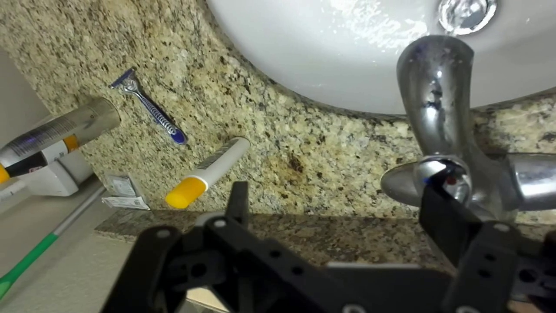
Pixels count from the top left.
Of left or right, which half of the picture contains the razor at (152, 108)?
=> left
If only the left half of the picture were kept, would the razor at (152, 108) be cropped out?
=> no
